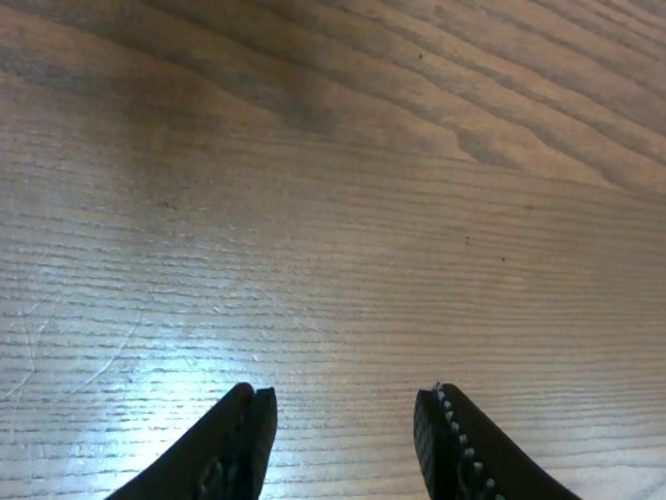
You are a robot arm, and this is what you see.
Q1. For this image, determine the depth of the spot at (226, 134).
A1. The camera is 17 cm from the spot at (226, 134).

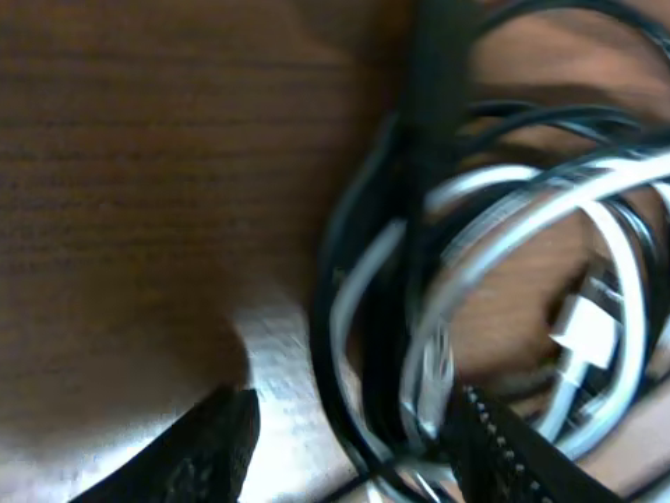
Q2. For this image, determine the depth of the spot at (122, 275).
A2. The camera is 9 cm from the spot at (122, 275).

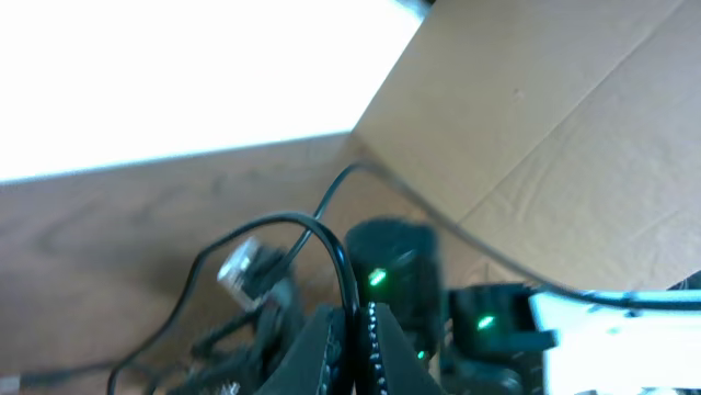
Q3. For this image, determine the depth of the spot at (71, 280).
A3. The camera is 38 cm from the spot at (71, 280).

